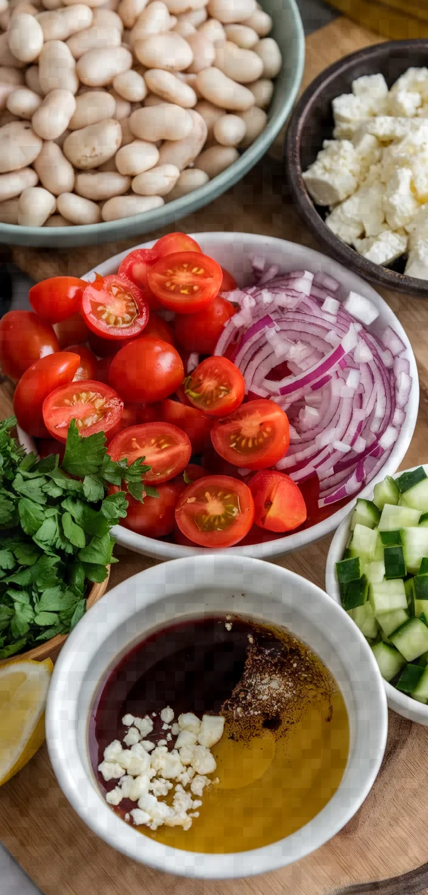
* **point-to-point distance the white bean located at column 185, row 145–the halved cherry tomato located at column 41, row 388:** 0.117m
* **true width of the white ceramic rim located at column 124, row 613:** 0.098m
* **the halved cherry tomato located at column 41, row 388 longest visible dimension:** 0.030m
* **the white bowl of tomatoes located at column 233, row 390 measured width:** 0.153m
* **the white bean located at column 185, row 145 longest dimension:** 0.022m
